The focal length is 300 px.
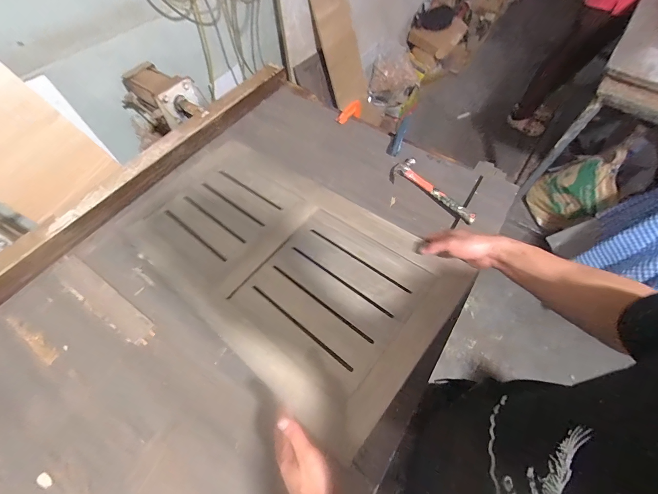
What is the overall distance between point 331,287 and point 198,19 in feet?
3.80

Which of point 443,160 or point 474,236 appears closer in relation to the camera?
point 474,236

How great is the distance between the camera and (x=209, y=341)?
631 mm

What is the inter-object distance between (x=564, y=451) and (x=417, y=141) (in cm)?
234.0

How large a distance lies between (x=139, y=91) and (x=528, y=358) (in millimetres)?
1864

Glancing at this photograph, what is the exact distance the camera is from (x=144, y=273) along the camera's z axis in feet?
2.28

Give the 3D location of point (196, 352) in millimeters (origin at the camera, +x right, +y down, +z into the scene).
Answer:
(-274, 217, 624)

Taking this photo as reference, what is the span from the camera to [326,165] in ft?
2.79

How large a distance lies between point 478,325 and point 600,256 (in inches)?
21.27

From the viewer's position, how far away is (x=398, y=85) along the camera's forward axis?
86.22 inches

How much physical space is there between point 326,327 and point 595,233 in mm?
1338

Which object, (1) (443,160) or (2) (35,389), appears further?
(1) (443,160)

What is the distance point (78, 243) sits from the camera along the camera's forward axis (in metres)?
0.75

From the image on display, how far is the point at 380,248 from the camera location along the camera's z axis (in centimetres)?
62.1

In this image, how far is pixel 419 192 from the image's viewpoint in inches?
32.98

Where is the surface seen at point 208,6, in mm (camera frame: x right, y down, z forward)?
(-447, -888, 1120)

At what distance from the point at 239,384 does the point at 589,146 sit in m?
2.41

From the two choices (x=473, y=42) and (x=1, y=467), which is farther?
(x=473, y=42)

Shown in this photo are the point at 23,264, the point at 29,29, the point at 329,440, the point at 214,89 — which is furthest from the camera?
the point at 214,89

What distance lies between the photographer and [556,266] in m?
0.45

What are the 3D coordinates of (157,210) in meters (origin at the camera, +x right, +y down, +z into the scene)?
(-0.437, -0.093, 0.769)

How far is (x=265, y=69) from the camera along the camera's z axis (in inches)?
41.50

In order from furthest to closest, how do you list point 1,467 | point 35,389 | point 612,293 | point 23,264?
point 23,264 → point 35,389 → point 1,467 → point 612,293
